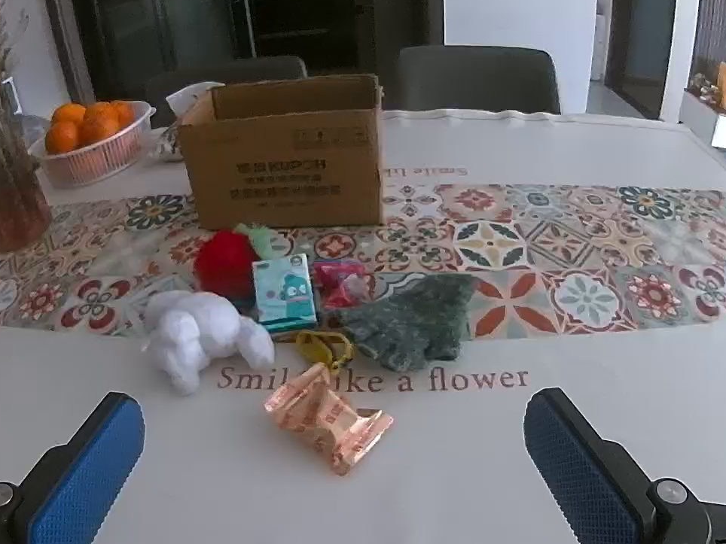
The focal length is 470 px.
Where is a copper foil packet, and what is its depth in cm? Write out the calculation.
Pixel: (307, 405)
Edge pixels: (288, 382), (369, 450)
Span in pixels = sqrt((369 - 288)^2 + (450 - 382)^2) = 106 px
Physical span: about 8.2 cm
Distance from the camera = focal length * physical span / span in pixels = 470 * 8.2 / 106 = 36.4 cm
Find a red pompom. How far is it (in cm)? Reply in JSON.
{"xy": [223, 259], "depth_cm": 44.8}
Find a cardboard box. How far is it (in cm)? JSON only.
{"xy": [278, 154], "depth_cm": 50.8}
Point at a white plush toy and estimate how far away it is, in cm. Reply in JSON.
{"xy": [194, 327], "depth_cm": 38.2}
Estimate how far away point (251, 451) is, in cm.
34.3
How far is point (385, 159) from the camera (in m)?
0.707
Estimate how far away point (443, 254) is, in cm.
51.4
